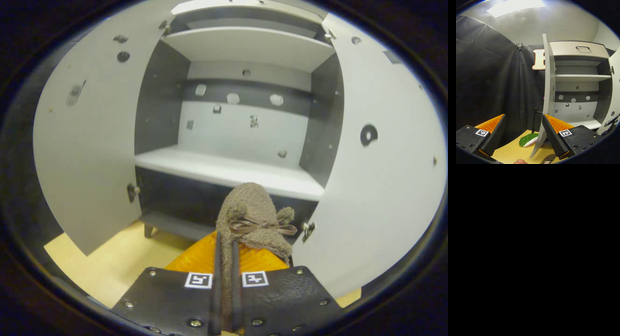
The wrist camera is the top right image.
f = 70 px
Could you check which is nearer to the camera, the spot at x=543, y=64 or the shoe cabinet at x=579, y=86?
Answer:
The shoe cabinet at x=579, y=86
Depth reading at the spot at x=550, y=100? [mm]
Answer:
Roughly 234 mm
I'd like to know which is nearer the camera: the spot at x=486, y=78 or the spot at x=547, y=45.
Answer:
The spot at x=547, y=45
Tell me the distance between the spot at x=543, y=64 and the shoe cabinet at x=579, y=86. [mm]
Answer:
Roughly 461 mm
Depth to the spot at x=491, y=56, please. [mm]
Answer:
Roughly 474 mm
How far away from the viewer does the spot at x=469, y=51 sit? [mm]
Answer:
Roughly 271 mm
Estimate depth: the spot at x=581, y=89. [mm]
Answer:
Roughly 614 mm
